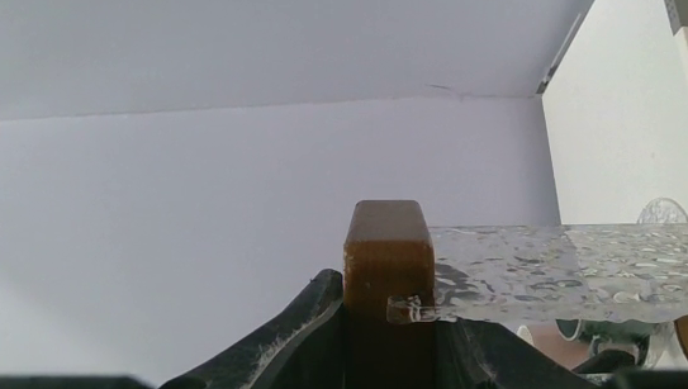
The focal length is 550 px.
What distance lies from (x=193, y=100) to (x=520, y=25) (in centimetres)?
53.2

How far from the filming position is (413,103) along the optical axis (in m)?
0.937

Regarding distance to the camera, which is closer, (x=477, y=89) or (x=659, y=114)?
(x=659, y=114)

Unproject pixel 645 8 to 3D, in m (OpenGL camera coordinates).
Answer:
(0.310, 0.192, -0.540)

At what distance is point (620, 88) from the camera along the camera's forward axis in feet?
1.963

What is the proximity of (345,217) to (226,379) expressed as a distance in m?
0.800

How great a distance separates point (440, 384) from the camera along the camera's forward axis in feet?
0.353

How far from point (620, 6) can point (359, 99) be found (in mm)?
450

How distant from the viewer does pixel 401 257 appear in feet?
0.352

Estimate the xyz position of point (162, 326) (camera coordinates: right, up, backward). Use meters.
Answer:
(-0.267, -0.197, -0.836)

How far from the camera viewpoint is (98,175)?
92.4 centimetres

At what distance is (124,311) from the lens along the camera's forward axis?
84.7 cm

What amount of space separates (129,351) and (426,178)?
0.522m

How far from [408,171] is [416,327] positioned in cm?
79.8

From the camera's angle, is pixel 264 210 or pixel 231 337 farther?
pixel 264 210

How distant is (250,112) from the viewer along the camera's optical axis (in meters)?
0.948

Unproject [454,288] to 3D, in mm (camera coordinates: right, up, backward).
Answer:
(25, -21, -121)

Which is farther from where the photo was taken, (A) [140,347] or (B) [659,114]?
(A) [140,347]

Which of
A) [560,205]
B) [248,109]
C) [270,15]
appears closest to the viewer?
[270,15]

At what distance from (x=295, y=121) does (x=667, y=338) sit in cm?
65.1

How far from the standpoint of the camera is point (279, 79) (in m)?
0.881

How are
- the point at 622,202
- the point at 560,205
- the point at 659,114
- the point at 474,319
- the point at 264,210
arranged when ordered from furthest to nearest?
the point at 264,210, the point at 560,205, the point at 622,202, the point at 659,114, the point at 474,319

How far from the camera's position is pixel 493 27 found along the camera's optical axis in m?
0.766
